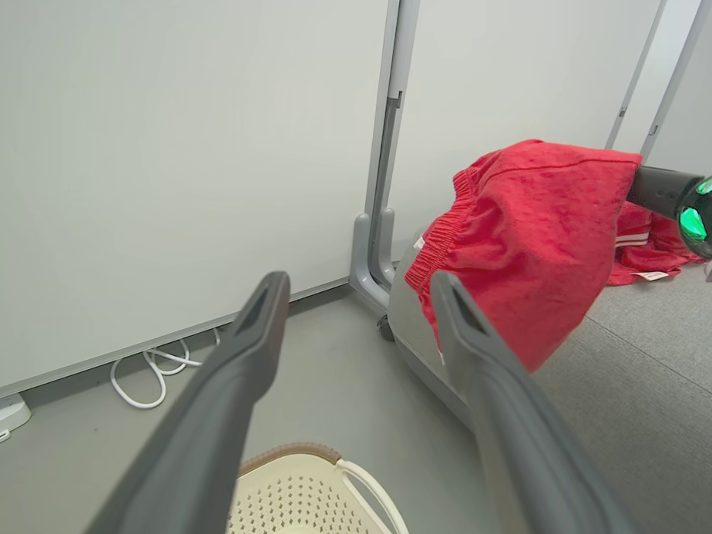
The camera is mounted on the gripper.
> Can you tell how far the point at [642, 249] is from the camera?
43.8 centimetres.
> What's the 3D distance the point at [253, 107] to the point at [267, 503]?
Roughly 55.5 centimetres in a straight line.
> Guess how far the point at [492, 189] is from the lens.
Roughly 22.0 centimetres.
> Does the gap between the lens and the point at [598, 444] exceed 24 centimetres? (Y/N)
Y
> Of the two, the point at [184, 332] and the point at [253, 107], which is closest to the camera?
The point at [253, 107] is nearer the lens.
